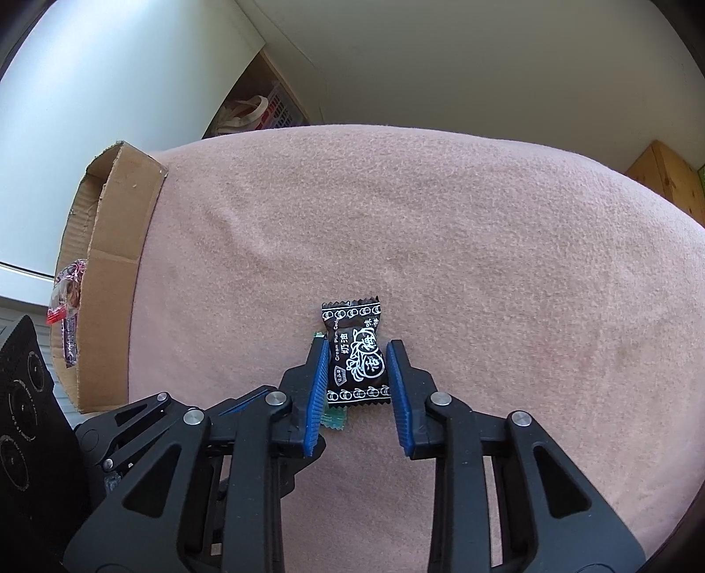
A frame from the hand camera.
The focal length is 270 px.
The distance from the camera to the spot at <164, 108> comes out to 30 cm.
The 3D distance between the spot at <276, 244> and the spot at <183, 170> comes to 15 cm.
The real-world distance between the spot at <359, 175> and the spot at <156, 122> is approximately 42 cm.
Of the pair the spot at <269, 93> and the spot at <359, 175>, the one farther out is the spot at <269, 93>.
